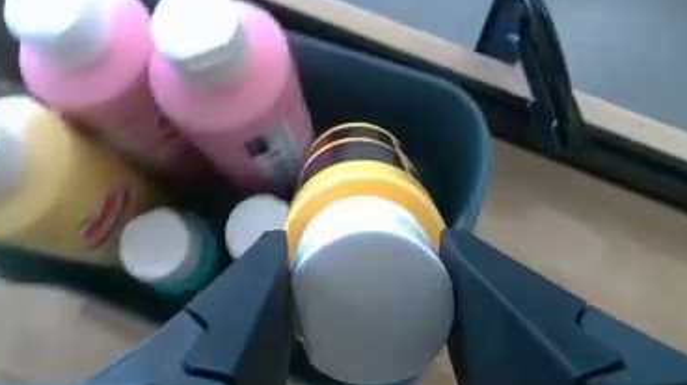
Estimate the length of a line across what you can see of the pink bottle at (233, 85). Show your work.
Real size ~ 4.8 cm
Edges: (185, 134), (283, 36)
Apparent size = sqrt((283 - 185)**2 + (134 - 36)**2) = 139 px
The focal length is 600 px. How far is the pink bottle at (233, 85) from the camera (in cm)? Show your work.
Depth = focal length * real size / apparent size = 600 * 4.8 / 139 = 20.7 cm
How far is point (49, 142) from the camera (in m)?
0.202
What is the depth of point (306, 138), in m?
0.257
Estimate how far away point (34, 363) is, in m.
0.318
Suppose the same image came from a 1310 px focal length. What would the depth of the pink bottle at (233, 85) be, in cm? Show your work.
Depth = focal length * real size / apparent size = 1310 * 4.8 / 139 = 45.2 cm
